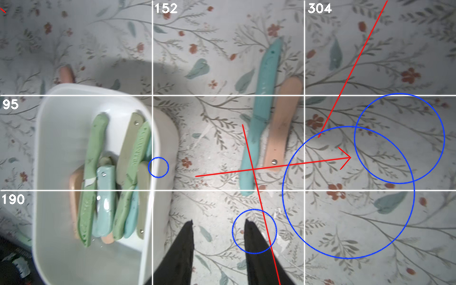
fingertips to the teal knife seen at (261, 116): 0.13 m
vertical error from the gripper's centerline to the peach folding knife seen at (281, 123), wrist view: up 0.02 m
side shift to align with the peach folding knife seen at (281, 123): right 0.07 m
